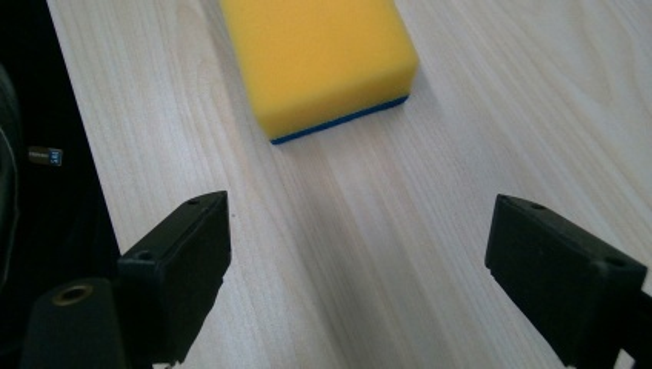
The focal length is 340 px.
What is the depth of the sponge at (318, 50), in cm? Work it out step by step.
True size: about 6.8 cm
Edges: (242, 74), (403, 24)
Size in the image = sqrt((403 - 242)^2 + (74 - 24)^2) = 169 px
Depth = focal length * true size / size in the image = 340 * 6.8 / 169 = 13.7 cm
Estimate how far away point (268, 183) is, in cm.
15.9
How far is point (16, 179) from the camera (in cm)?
25.8
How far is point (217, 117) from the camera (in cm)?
16.7
